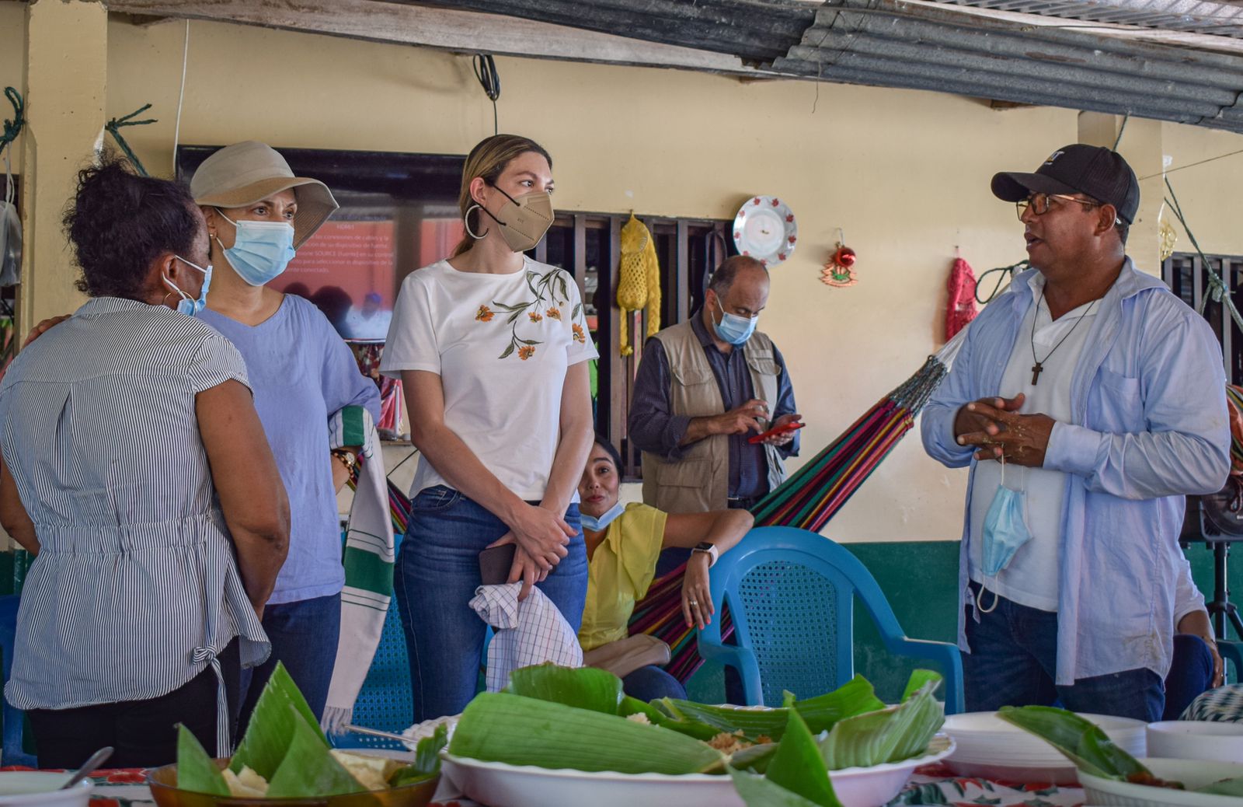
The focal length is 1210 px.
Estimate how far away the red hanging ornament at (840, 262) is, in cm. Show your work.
Endpoints: (838, 242), (838, 288)
Physical size ~ 17.4 cm
Apparent size = 288 - 242 = 46 px
Distance = focal length * physical size / apparent size = 1210 * 17.4 / 46 = 457.7 cm
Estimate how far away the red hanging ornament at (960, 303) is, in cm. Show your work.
Endpoints: (958, 255), (954, 336)
Physical size ~ 32.1 cm
Apparent size = sqrt((958 - 954)**2 + (336 - 255)**2) = 81 px
Distance = focal length * physical size / apparent size = 1210 * 32.1 / 81 = 479.5 cm
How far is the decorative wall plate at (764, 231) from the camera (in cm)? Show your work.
Endpoints: (768, 195), (768, 267)
Physical size ~ 27.0 cm
Apparent size = 267 - 195 = 72 px
Distance = focal length * physical size / apparent size = 1210 * 27.0 / 72 = 453.8 cm
